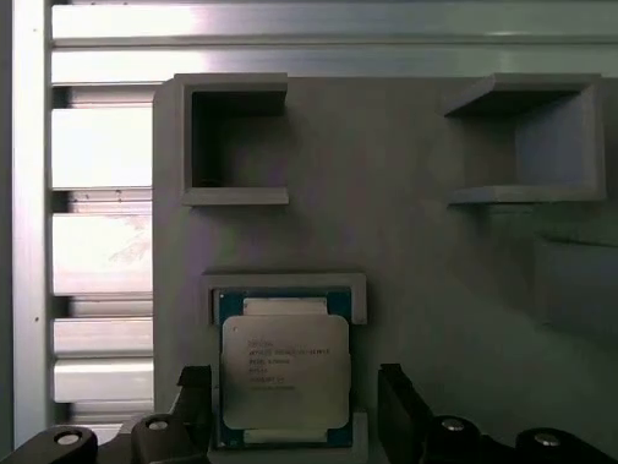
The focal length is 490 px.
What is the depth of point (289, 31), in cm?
18.9
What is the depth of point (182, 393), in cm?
13.4
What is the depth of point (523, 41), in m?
0.19
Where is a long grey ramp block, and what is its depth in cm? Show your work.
Position in the image: (595, 291)
Opposite edges: (593, 340), (603, 247)
Size in the image = sqrt((603 - 593)^2 + (340 - 247)^2) = 94 px
Real size ≈ 3.0 cm
Depth = focal length * real size / size in the image = 490 * 3.0 / 94 = 15.6 cm
